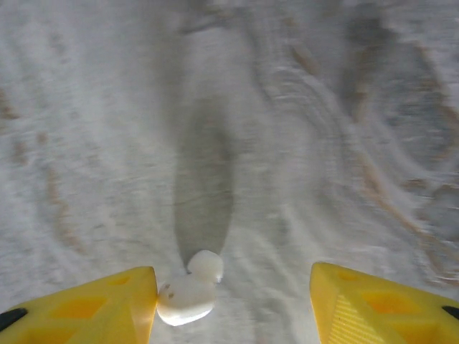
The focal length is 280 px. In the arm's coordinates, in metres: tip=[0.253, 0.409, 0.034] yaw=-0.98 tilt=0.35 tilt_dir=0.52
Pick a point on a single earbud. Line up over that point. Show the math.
Single earbud: pixel (188, 290)
Spot straight below the gripper: (232, 260)
Error right in the image: about -0.016 m
Error up in the image: about -0.005 m
Image right, in the arm's axes = (cos(yaw), sin(yaw)) = (cos(-0.98), sin(-0.98)) = (0.557, -0.830)
Image up, in the arm's axes = (-sin(yaw), cos(yaw)) = (0.830, 0.557)
Move = error right * image right + error up * image up = -0.016 * (0.557, -0.830) + (-0.005) * (0.830, 0.557) = (-0.013, 0.010) m
Goal = tip + move = (0.253, 0.409) + (-0.013, 0.010) = (0.240, 0.419) m
Distance to move = sqrt((-0.013)^2 + 0.010^2) = 0.016 m
Lined up before the move (within 0.02 m)? 0.016 < 0.02, so yes
